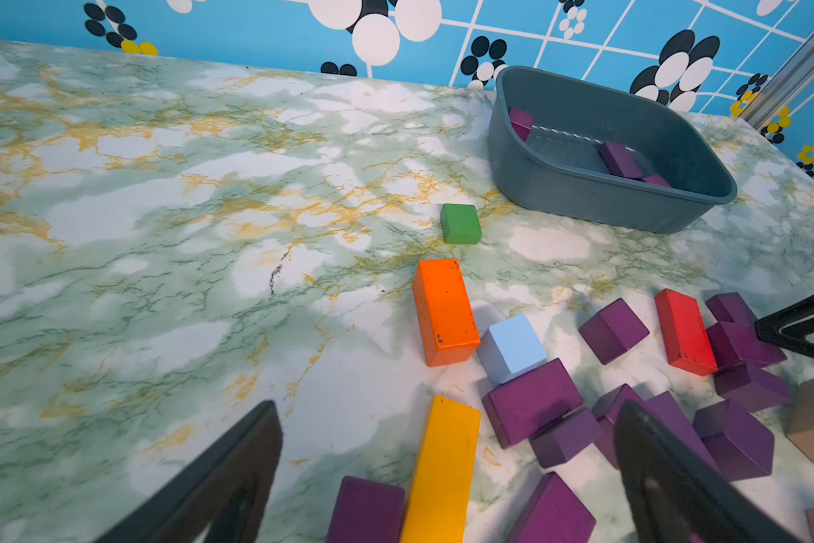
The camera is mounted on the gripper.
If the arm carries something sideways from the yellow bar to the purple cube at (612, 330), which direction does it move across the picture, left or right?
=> right
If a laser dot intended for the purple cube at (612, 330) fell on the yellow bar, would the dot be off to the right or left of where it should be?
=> left
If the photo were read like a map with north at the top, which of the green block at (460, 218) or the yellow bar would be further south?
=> the yellow bar
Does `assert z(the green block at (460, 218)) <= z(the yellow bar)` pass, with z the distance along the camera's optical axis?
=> no
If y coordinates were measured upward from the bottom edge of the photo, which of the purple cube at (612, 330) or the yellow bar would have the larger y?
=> the purple cube
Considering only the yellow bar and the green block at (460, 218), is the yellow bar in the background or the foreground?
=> the foreground
